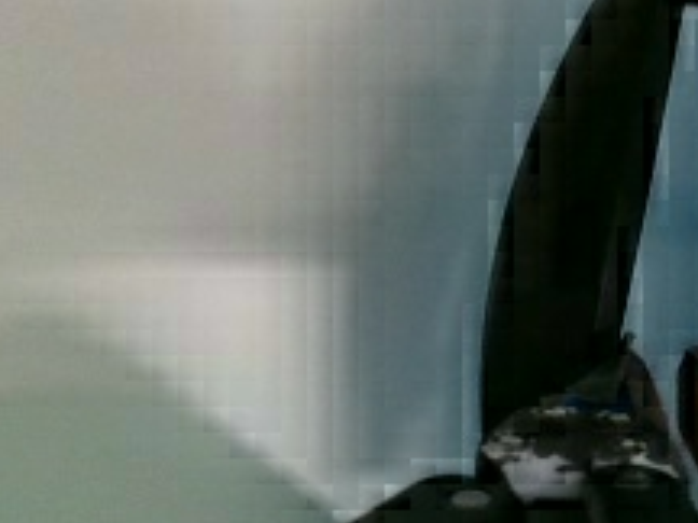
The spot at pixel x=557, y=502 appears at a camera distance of 4 inches.
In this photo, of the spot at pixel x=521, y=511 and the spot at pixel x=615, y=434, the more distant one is the spot at pixel x=615, y=434.
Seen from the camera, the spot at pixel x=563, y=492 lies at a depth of 4 inches.
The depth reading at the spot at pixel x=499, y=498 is 4 inches.
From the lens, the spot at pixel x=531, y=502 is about 4 inches away.
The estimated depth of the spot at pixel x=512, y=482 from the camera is 4 inches.
